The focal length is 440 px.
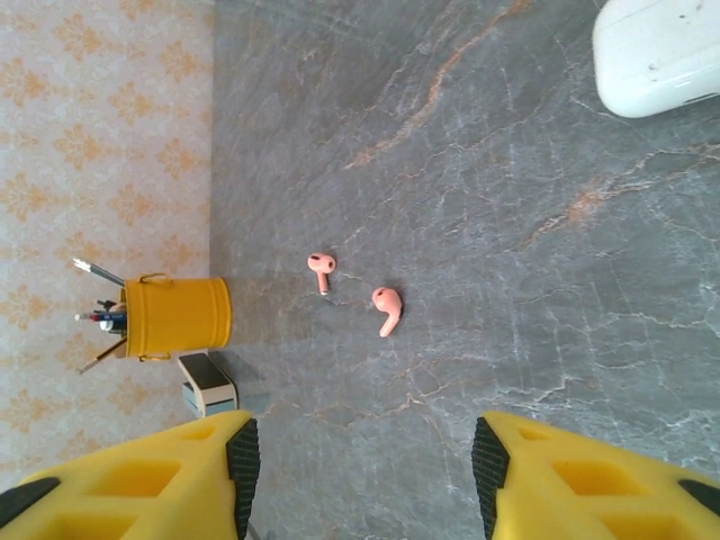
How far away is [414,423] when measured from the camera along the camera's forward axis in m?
0.26

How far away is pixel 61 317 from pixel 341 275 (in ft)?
1.59

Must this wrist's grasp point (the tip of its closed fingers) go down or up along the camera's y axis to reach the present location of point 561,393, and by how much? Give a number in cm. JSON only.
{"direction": "down", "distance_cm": 1.9}

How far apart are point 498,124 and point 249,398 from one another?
41.5 centimetres

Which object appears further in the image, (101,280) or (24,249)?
(101,280)

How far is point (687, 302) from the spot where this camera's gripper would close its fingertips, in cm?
12.4

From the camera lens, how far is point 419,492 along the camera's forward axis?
0.860 feet

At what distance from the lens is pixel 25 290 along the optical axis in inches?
22.62

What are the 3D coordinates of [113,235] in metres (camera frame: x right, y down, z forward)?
(-0.360, -0.044, 0.626)

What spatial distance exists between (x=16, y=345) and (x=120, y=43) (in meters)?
0.43

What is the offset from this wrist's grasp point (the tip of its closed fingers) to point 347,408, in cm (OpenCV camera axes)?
(-1.3, 7.1, 23.4)

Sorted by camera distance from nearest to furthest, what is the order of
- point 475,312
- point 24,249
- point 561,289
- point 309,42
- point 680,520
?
point 680,520 → point 561,289 → point 475,312 → point 309,42 → point 24,249

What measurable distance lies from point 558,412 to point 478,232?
9.1 cm

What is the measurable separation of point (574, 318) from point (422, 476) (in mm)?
139

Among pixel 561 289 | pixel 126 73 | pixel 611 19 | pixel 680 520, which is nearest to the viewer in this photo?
pixel 680 520

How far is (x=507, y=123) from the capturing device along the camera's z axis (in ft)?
0.68

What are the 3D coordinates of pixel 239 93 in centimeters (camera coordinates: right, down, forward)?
(-14.7, -20.2, 51.4)

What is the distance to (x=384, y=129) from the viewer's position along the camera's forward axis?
0.938 feet

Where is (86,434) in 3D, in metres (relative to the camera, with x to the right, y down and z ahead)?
(-0.404, 0.244, 0.631)

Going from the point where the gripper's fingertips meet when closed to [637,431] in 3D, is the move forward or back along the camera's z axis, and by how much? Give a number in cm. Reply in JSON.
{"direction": "forward", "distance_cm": 6.8}

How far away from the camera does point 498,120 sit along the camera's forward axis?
0.21m

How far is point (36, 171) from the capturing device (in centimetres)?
56.8

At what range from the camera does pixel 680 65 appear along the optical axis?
0.13m

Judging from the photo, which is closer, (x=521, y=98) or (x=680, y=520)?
(x=680, y=520)

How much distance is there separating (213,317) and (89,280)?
0.725 feet

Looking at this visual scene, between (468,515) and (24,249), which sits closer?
(468,515)

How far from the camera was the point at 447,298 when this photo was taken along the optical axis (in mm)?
241
